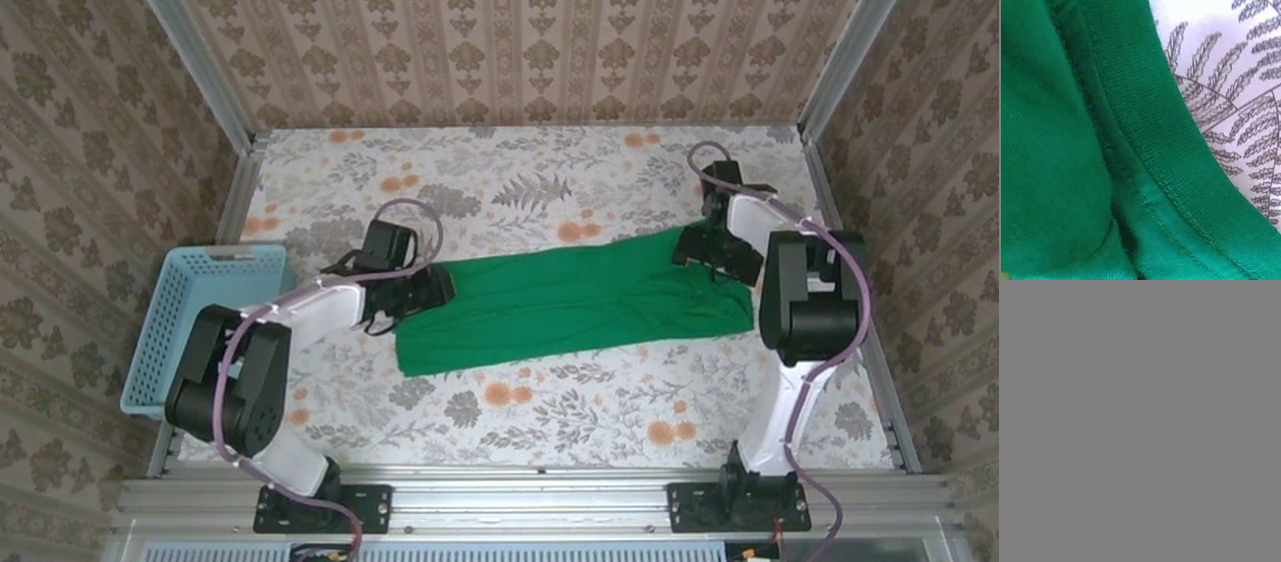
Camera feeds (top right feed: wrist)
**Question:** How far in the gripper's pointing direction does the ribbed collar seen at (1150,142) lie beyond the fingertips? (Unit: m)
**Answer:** 0.009 m

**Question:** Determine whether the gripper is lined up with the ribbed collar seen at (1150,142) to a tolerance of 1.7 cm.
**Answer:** No

